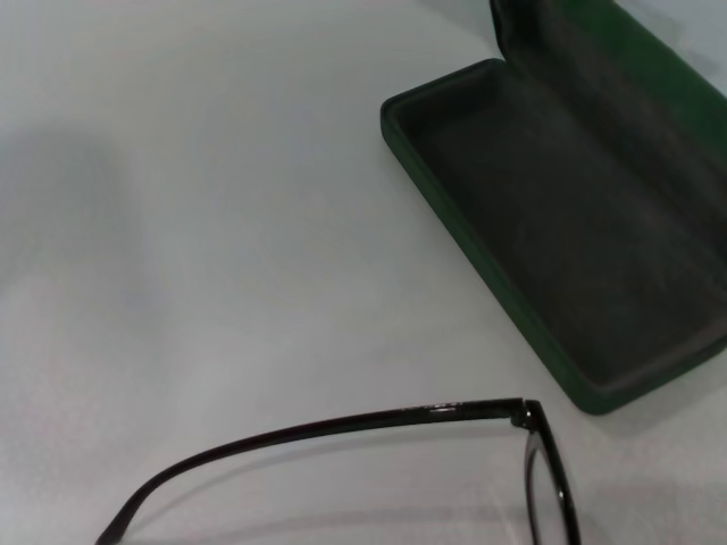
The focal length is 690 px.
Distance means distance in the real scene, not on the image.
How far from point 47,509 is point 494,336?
0.613 ft

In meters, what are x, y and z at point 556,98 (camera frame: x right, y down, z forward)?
(0.093, -0.089, 0.350)

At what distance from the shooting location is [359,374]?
0.932 feet

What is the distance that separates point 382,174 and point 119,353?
146 mm

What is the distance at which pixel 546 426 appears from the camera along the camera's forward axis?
0.268 m

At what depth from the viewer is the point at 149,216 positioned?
326 millimetres

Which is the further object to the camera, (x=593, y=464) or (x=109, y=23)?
(x=109, y=23)

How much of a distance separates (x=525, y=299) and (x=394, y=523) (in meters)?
0.104

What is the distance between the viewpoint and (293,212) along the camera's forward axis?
32.6 centimetres

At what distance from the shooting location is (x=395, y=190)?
0.332m

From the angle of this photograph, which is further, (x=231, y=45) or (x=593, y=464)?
(x=231, y=45)

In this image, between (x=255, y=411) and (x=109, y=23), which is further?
(x=109, y=23)

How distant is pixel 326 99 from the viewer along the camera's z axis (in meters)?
0.361

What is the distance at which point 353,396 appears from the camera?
0.279 m

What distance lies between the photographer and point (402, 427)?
275 millimetres

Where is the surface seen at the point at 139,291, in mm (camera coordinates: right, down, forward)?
(-103, 8, 306)

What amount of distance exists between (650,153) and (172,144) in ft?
0.753

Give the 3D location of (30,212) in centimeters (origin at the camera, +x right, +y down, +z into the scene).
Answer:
(-16.1, -2.9, 32.9)

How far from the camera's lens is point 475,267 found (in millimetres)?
308

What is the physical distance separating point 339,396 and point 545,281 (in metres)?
0.102

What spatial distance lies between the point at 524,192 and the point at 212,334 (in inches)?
6.13
